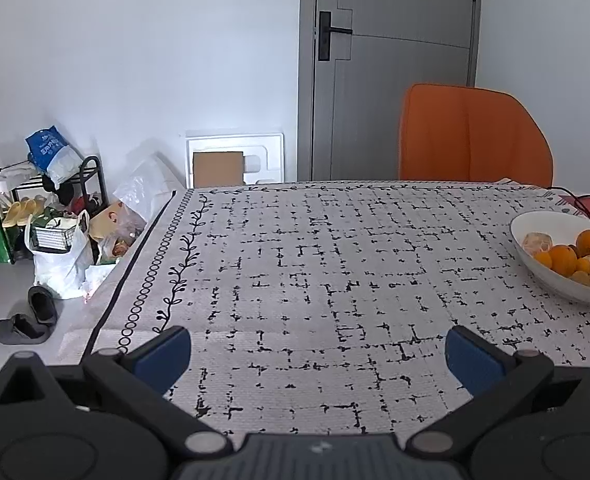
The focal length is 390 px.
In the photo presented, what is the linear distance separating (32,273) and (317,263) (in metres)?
1.880

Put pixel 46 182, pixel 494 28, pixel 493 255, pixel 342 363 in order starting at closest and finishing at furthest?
pixel 342 363 → pixel 493 255 → pixel 494 28 → pixel 46 182

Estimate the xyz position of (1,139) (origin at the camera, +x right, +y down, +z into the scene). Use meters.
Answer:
(-1.627, -0.541, 1.630)

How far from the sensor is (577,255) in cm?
40.5

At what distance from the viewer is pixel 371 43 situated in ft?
5.252

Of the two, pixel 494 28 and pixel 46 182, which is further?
pixel 46 182

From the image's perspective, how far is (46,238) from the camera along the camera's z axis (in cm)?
146.5

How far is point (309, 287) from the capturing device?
37.7 centimetres

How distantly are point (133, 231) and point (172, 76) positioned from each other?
0.733 meters

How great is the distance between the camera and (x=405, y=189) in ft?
2.016

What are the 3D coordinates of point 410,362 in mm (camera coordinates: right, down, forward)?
(91, 98, 290)

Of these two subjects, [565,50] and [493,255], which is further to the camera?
[565,50]

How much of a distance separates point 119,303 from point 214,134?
1533 mm

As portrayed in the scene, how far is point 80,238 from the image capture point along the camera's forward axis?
1491 millimetres

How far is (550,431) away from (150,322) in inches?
13.01

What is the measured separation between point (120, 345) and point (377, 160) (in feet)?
5.640

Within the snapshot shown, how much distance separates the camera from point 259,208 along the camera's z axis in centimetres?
55.0

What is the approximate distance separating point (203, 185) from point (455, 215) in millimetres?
1459

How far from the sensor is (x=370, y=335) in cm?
32.0

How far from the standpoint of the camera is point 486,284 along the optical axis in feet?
1.248

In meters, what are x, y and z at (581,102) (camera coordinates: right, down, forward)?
(0.959, -0.466, 0.985)

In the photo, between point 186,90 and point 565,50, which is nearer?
point 565,50

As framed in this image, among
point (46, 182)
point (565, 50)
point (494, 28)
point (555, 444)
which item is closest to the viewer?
point (555, 444)
